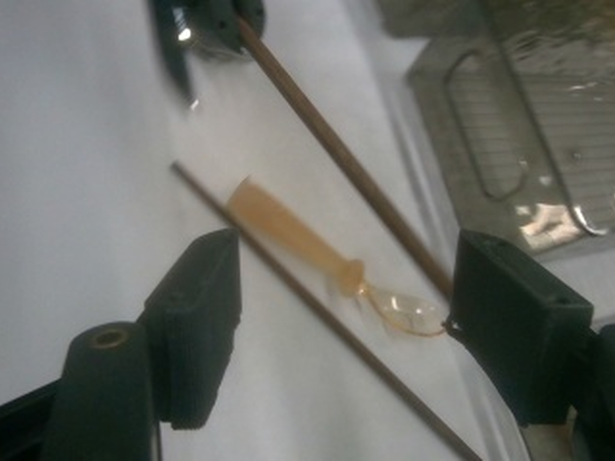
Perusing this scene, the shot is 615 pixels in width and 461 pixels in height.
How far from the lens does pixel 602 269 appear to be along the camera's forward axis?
285 mm

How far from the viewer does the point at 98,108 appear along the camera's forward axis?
21.5 cm

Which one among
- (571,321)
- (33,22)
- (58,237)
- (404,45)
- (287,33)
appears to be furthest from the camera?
(404,45)

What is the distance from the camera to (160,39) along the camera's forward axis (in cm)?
23.6

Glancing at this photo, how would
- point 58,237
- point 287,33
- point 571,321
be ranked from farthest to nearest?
point 287,33, point 58,237, point 571,321

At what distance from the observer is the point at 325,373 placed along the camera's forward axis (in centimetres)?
20.4

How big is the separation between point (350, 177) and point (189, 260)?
0.17m

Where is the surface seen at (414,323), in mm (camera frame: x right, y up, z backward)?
(58, -51, -228)

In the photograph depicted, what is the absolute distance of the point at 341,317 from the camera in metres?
0.22

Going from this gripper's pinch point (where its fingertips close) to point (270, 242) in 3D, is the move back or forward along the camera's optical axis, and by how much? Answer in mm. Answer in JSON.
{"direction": "forward", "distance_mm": 105}

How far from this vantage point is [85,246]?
190 millimetres

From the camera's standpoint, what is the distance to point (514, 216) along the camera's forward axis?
0.22 m

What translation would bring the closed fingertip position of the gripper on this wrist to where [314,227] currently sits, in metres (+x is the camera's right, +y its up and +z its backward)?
(-0.005, 0.008, -0.117)

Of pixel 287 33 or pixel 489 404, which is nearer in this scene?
pixel 489 404

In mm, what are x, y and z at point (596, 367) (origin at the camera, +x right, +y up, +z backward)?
(45, -21, -64)

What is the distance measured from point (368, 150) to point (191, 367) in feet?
0.69

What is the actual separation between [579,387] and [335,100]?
226mm

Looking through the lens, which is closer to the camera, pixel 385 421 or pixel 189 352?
pixel 189 352

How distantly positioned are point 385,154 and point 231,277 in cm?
19.4

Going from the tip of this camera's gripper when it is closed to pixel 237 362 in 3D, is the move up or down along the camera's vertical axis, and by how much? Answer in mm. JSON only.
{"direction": "down", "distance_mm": 54}

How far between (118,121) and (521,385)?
214mm

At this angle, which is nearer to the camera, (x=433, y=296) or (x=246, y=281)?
(x=246, y=281)

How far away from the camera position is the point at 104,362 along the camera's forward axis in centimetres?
6.0

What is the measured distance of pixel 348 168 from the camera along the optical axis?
0.24 m

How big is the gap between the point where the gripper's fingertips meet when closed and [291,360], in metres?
0.11

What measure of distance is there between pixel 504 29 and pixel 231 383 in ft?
0.90

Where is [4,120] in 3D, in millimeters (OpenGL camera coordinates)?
(-145, 53, -199)
